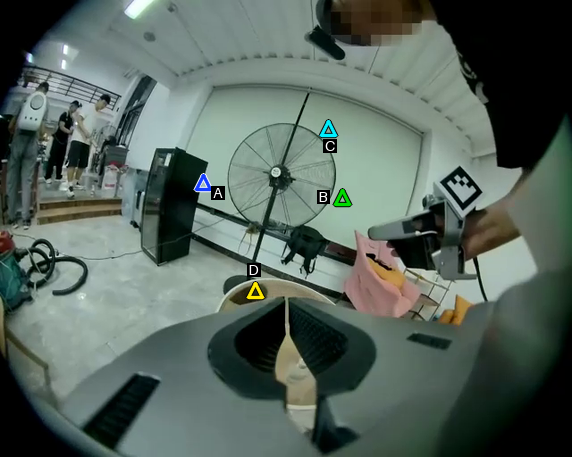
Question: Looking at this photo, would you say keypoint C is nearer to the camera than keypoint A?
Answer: Yep.

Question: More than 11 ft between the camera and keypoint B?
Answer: Nope.

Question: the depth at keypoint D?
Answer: Approximately 2.2 ft.

